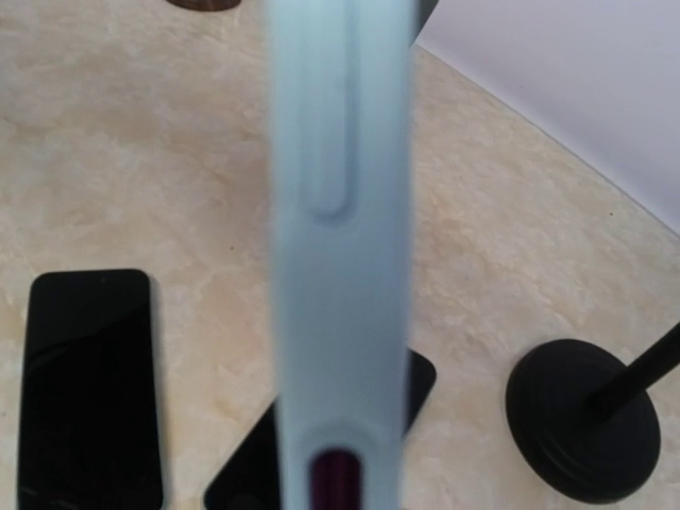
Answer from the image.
[request] How far does the camera sit from point (225, 339), in m? A rough figure will do.
[reply] 0.31 meters.
[request] Can you tell if point (81, 414) is closer to the camera than point (473, 389)? (yes/no)
[reply] Yes.
[request] I need to know if point (670, 185) is closer than 0.23 meters to the camera. (yes/no)
[reply] No.
[request] Does point (539, 480) or point (544, 35) sit farther from the camera?
[reply] Point (544, 35).
[request] Is the separation between point (547, 108) and the camera under 0.27 meters? (yes/no)
[reply] No.
